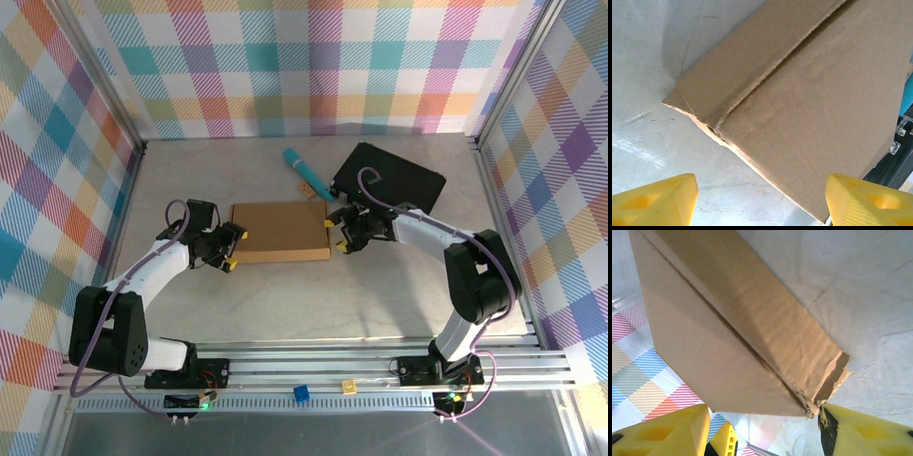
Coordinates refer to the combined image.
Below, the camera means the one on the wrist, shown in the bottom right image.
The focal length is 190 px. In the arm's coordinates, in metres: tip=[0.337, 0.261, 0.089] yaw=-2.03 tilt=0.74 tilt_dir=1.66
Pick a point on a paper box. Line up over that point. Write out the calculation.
Paper box: pixel (720, 324)
Spot straight below the gripper: (799, 367)
Offset right in the picture ≈ -0.053 m
Offset up in the picture ≈ 0.014 m
Picture right, in the arm's axes = (cos(yaw), sin(yaw)) = (cos(-2.03), sin(-2.03)) = (-0.443, -0.896)
Picture up, in the arm's axes = (-sin(yaw), cos(yaw)) = (0.896, -0.443)
Move = offset right * picture right + offset up * picture up = -0.053 * (-0.443, -0.896) + 0.014 * (0.896, -0.443) = (0.036, 0.041) m
Goal = tip + move = (0.337, 0.261) + (0.036, 0.041) = (0.373, 0.302) m
Length of the move = sqrt(0.036^2 + 0.041^2) = 0.055 m
Lined up already (within 0.02 m)? 0.055 >= 0.02, so no
